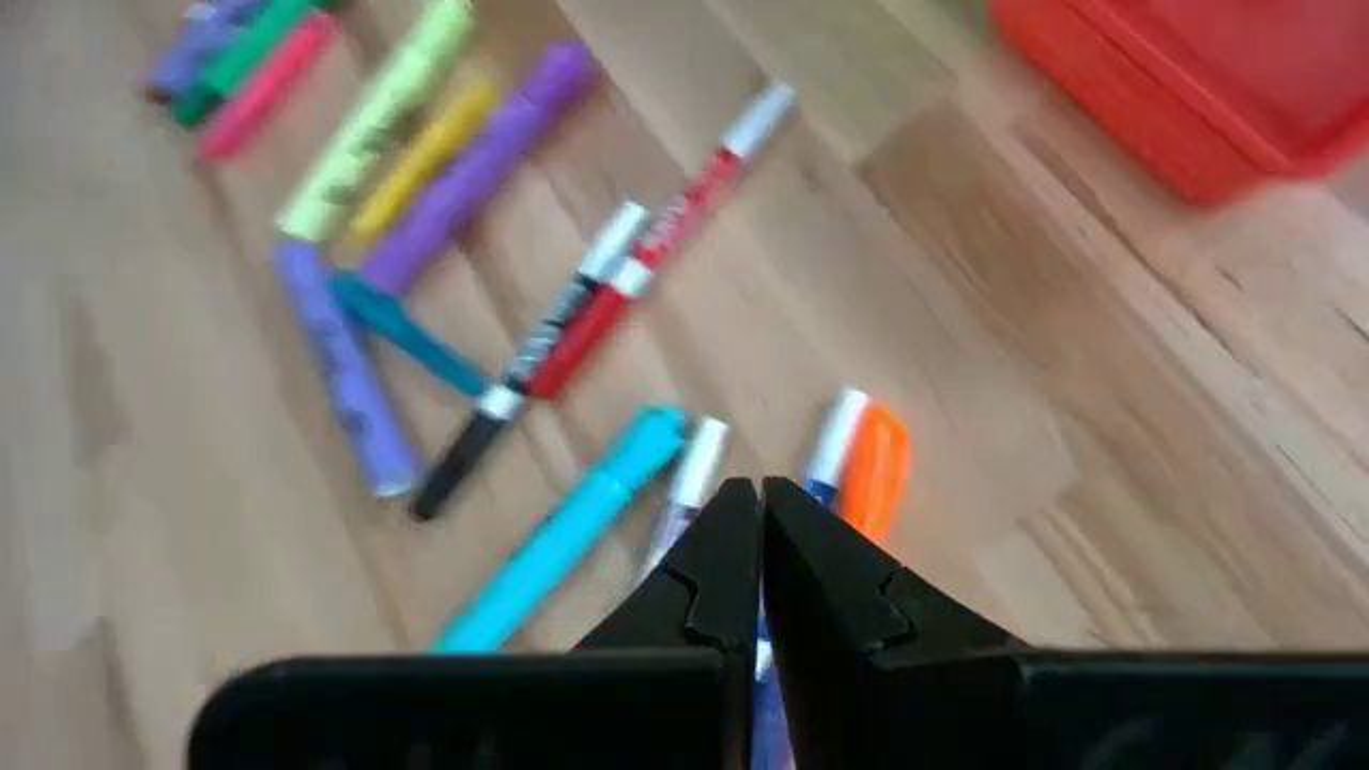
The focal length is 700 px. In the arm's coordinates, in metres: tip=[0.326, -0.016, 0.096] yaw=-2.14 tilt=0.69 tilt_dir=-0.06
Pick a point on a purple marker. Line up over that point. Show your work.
Purple marker: at (450, 204)
Where the gripper would land: (870, 528)
Error right in the picture ≈ -0.145 m
Error up in the picture ≈ 0.121 m
Picture right, in the arm's axes = (cos(yaw), sin(yaw)) = (cos(-2.14), sin(-2.14)) = (-0.539, -0.842)
Picture up, in the arm's axes = (-sin(yaw), cos(yaw)) = (0.842, -0.539)
Move = error right × picture right + error up × picture up = -0.145 × (-0.539, -0.842) + 0.121 × (0.842, -0.539) = (0.180, 0.057) m
New position = tip + move = (0.326, -0.016) + (0.180, 0.057) = (0.506, 0.041) m
Distance to move = √(0.180² + 0.057²) = 0.189 m
Lined up to begin with (within 0.02 m)? 0.189 ≥ 0.02, so no
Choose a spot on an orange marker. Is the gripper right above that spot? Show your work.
Orange marker: at (878, 471)
Where the gripper would land: (870, 528)
Error right in the picture ≈ 0.004 m
Error up in the picture ≈ 0.016 m
Picture right, in the arm's axes = (cos(yaw), sin(yaw)) = (cos(-2.14), sin(-2.14)) = (-0.539, -0.842)
Picture up, in the arm's axes = (-sin(yaw), cos(yaw)) = (0.842, -0.539)
Move = error right × picture right + error up × picture up = 0.004 × (-0.539, -0.842) + 0.016 × (0.842, -0.539) = (0.011, -0.012) m
New position = tip + move = (0.326, -0.016) + (0.011, -0.012) = (0.337, -0.028) m
Distance to move = √(0.011² + (-0.012)²) = 0.016 m
Lined up (within 0.02 m)? 0.016 < 0.02, so yes
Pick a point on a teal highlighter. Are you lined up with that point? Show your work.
Teal highlighter: at (649, 441)
Where the gripper would land: (870, 528)
Error right in the picture ≈ -0.065 m
Error up in the picture ≈ 0.027 m
Picture right, in the arm's axes = (cos(yaw), sin(yaw)) = (cos(-2.14), sin(-2.14)) = (-0.539, -0.842)
Picture up, in the arm's axes = (-sin(yaw), cos(yaw)) = (0.842, -0.539)
Move = error right × picture right + error up × picture up = -0.065 × (-0.539, -0.842) + 0.027 × (0.842, -0.539) = (0.058, 0.040) m
New position = tip + move = (0.326, -0.016) + (0.058, 0.040) = (0.384, 0.024) m
Distance to move = √(0.058² + 0.040²) = 0.070 m
Lined up (within 0.02 m)? 0.070 ≥ 0.02, so no
